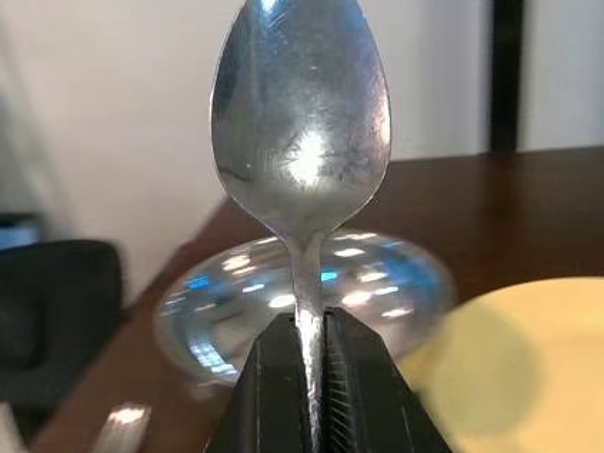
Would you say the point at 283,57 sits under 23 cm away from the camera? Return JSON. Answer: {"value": true}
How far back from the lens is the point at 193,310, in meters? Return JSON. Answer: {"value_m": 0.320}
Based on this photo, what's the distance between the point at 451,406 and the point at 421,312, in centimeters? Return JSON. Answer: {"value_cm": 4.9}
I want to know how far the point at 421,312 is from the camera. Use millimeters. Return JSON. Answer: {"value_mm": 308}
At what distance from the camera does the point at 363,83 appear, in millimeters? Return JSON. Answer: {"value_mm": 128}
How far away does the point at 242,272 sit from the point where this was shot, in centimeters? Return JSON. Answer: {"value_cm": 35.3}
